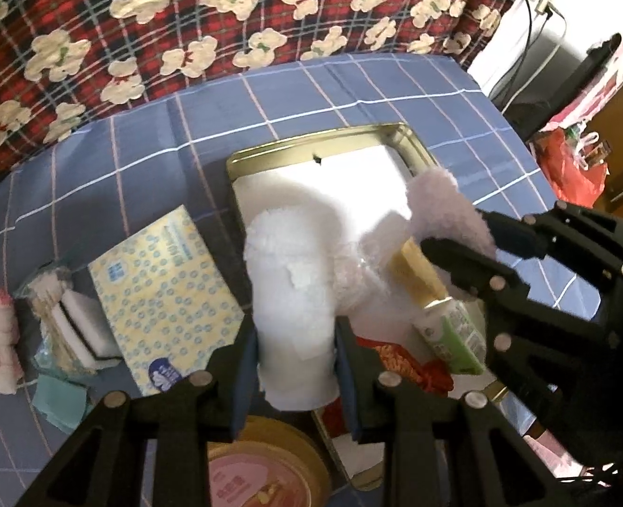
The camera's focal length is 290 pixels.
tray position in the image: x=318, y=143
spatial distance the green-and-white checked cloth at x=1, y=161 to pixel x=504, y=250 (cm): Green-and-white checked cloth not found.
